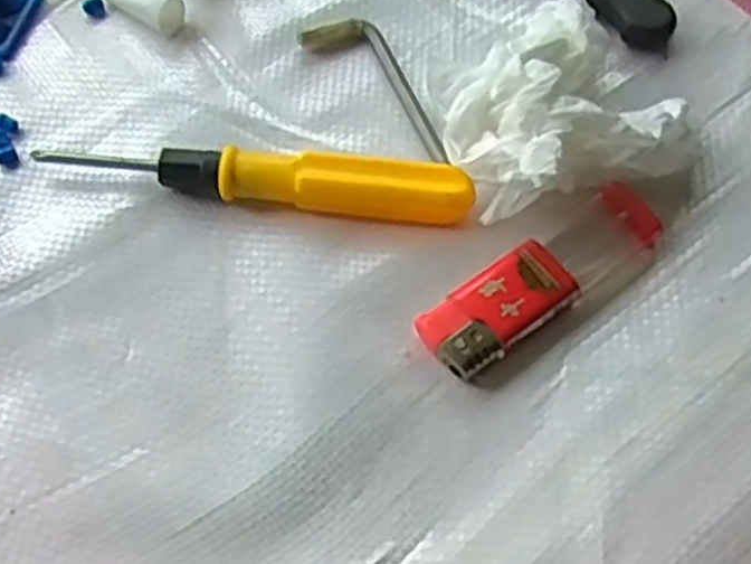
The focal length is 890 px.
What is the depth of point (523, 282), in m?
0.267
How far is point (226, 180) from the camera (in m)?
0.283
